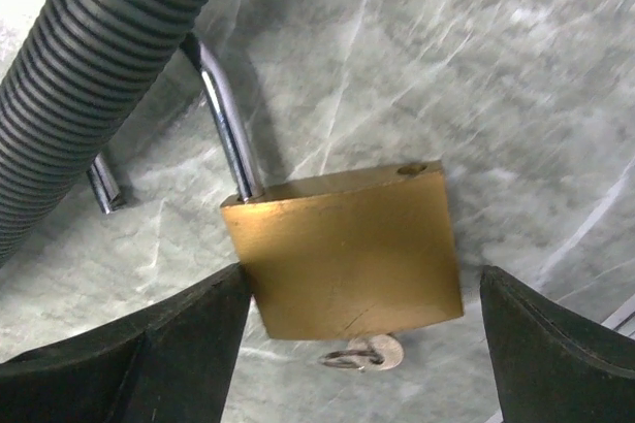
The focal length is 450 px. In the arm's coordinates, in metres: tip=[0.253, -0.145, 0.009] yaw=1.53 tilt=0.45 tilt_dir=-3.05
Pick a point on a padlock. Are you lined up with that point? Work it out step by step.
Padlock: at (344, 240)
Spot straight below the gripper: (363, 274)
Gap right in the image ~ -0.004 m
Gap up in the image ~ 0.020 m
Image right, in the arm's axes = (cos(yaw), sin(yaw)) = (cos(1.53), sin(1.53)) = (0.041, 0.999)
Image up, in the arm's axes = (-sin(yaw), cos(yaw)) = (-0.999, 0.041)
Move = gap right * image right + gap up * image up = -0.004 * (0.041, 0.999) + 0.020 * (-0.999, 0.041) = (-0.020, -0.003) m
New position = tip + move = (0.253, -0.145) + (-0.020, -0.003) = (0.233, -0.148) m
Length of the move = sqrt((-0.020)**2 + (-0.003)**2) = 0.02022 m
Lined up (within 0.02 m)? 0.02022 >= 0.02, so no
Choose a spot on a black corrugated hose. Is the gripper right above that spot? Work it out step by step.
Black corrugated hose: at (113, 25)
Spot straight below the gripper: (363, 274)
Gap right in the image ~ -0.046 m
Gap up in the image ~ 0.078 m
Image right, in the arm's axes = (cos(yaw), sin(yaw)) = (cos(1.53), sin(1.53)) = (0.041, 0.999)
Image up, in the arm's axes = (-sin(yaw), cos(yaw)) = (-0.999, 0.041)
Move = gap right * image right + gap up * image up = -0.046 * (0.041, 0.999) + 0.078 * (-0.999, 0.041) = (-0.080, -0.043) m
New position = tip + move = (0.253, -0.145) + (-0.080, -0.043) = (0.173, -0.188) m
Length of the move = sqrt((-0.080)**2 + (-0.043)**2) = 0.091 m
Lined up (within 0.02 m)? 0.091 >= 0.02, so no
